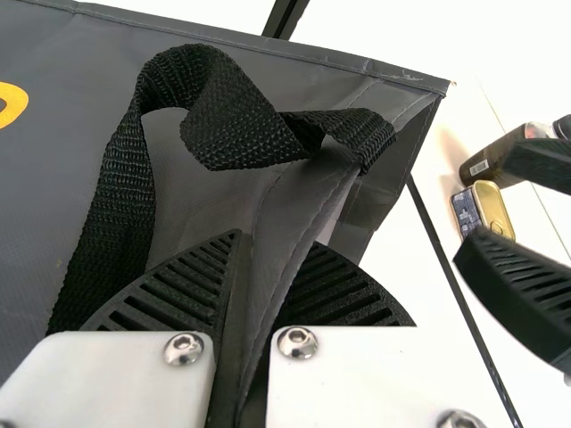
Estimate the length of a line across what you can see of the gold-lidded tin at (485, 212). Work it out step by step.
Physical span ≈ 7.0 cm
Edge pixels: (457, 223), (504, 206)
Span in the image = √((504 − 457)² + (223 − 206)²) = 50 px
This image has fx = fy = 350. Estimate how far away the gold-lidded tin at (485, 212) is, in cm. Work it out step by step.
Depth = focal length × physical span / span in the image = 350 × 7.0 / 50 = 49.0 cm
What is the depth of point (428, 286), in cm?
46.3
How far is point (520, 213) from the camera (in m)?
0.599
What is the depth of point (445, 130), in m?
0.596
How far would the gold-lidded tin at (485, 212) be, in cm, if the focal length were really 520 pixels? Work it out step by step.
Depth = focal length × physical span / span in the image = 520 × 7.0 / 50 = 72.8 cm
